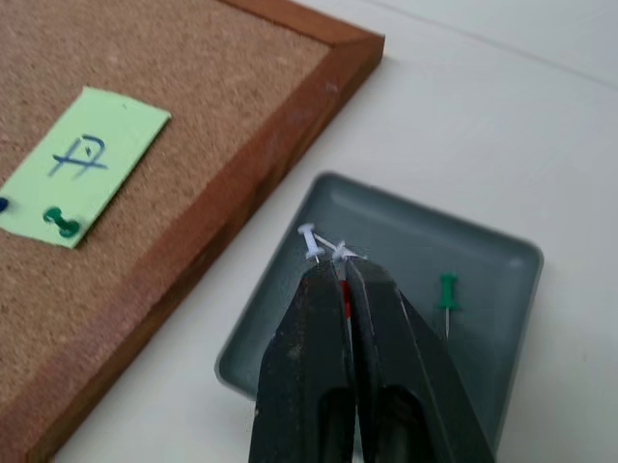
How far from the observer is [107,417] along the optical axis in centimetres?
12.8

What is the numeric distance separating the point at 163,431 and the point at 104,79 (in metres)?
0.166

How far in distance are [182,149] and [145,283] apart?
6.2cm

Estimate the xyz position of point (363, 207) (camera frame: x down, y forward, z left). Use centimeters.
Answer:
(-1.0, 15.2, -2.4)

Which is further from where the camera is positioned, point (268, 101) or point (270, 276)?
point (268, 101)

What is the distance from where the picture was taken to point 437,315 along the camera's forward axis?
13.7cm

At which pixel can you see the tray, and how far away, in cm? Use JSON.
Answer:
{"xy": [483, 246], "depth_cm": 14.3}

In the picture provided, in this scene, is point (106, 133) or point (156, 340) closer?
point (156, 340)

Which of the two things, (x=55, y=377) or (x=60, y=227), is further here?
(x=60, y=227)

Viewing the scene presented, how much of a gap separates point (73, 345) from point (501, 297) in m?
0.153

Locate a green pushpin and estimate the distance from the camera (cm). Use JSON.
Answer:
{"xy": [61, 222], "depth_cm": 14.8}

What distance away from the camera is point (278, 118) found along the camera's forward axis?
168 millimetres

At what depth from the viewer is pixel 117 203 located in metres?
0.157

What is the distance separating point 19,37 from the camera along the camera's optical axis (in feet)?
0.680

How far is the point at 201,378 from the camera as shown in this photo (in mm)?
132

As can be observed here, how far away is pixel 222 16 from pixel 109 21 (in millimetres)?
64

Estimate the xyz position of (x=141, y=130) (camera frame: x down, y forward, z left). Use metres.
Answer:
(-0.047, 0.172, 0.074)

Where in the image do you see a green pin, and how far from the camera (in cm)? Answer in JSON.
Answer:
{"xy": [446, 292], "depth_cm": 13.8}

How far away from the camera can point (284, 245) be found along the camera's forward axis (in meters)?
0.145

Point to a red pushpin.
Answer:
(347, 302)

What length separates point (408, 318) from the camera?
70 mm
